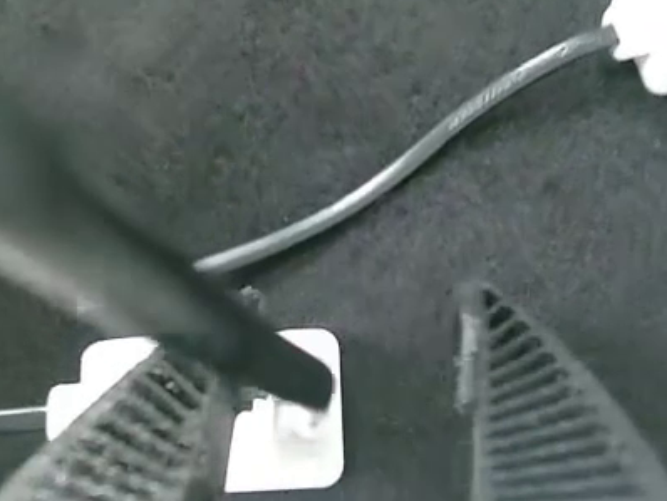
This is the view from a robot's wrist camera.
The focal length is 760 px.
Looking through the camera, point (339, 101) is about 17.4 centimeters away.
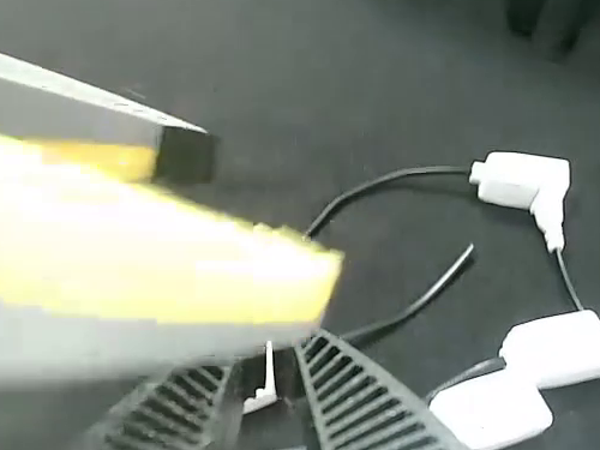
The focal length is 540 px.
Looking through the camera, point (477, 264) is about 31.2 centimeters away.
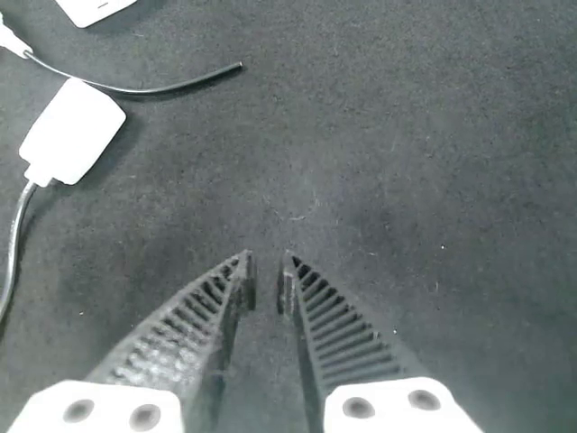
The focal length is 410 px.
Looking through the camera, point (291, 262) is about 13.0 centimeters away.
